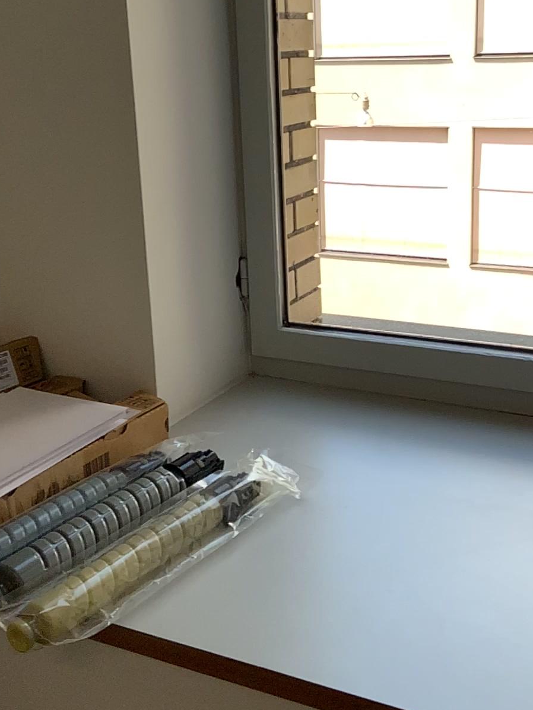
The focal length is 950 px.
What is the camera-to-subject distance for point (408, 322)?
6.82ft

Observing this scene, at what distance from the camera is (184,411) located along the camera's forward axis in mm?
1648

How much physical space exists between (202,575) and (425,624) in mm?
275

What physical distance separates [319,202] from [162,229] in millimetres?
586

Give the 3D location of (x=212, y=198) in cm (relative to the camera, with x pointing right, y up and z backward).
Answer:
(-10, 28, -165)

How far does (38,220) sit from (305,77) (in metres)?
0.63

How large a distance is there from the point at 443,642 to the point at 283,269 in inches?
36.0

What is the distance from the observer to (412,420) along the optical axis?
1596mm

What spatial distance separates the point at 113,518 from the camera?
4.00ft

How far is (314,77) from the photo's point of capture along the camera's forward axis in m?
2.92

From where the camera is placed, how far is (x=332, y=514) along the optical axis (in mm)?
1295

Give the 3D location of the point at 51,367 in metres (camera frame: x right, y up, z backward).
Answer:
(-0.37, -0.02, -1.65)

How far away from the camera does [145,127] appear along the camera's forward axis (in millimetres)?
1456

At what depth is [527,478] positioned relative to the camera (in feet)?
4.52

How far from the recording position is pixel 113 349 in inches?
62.3

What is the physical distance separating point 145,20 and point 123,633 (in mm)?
875

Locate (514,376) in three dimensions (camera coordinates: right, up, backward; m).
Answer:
(0.41, -0.04, -1.55)
